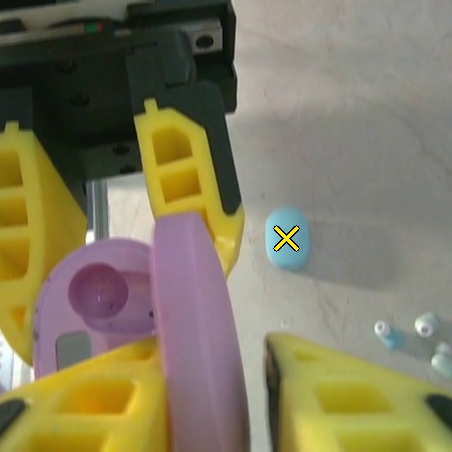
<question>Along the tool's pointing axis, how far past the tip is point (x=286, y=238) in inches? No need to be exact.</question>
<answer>11</answer>
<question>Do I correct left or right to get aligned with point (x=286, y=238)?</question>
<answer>right</answer>
